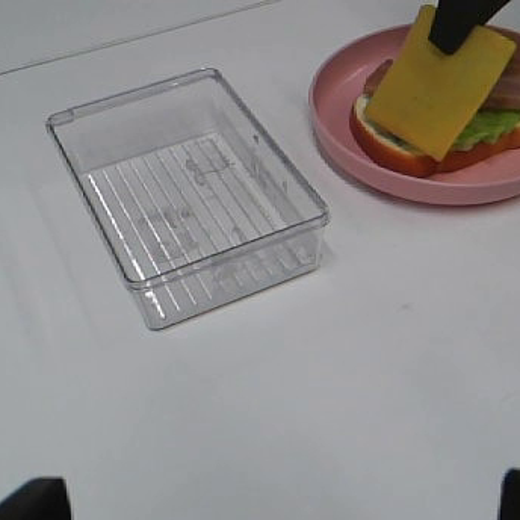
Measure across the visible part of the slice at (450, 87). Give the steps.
Actual size ≈ 6.9 cm
Endpoints: (397, 57), (481, 104)
Size in pixels = sqrt((481 - 397)^2 + (104 - 57)^2) = 96 px
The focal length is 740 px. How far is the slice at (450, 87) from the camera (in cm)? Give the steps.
Distance = focal length * actual size / size in pixels = 740 * 6.9 / 96 = 53.2 cm
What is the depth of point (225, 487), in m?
0.395
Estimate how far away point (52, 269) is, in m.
0.504
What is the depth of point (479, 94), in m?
0.504
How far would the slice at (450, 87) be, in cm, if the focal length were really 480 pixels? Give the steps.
Distance = focal length * actual size / size in pixels = 480 * 6.9 / 96 = 34.5 cm
